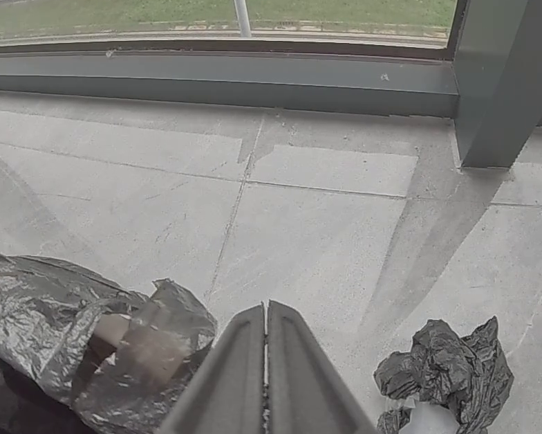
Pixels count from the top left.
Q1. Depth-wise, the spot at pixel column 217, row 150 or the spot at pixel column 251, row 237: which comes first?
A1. the spot at pixel column 251, row 237

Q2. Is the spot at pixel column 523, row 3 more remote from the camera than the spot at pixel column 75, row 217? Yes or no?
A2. no

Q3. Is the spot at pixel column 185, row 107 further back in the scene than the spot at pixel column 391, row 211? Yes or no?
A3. yes

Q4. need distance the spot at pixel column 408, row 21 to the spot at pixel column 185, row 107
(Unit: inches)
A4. 13.5 in

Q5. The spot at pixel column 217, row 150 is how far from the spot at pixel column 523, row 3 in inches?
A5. 14.8 in

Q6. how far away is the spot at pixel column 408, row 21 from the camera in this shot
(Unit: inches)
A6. 15.9 in

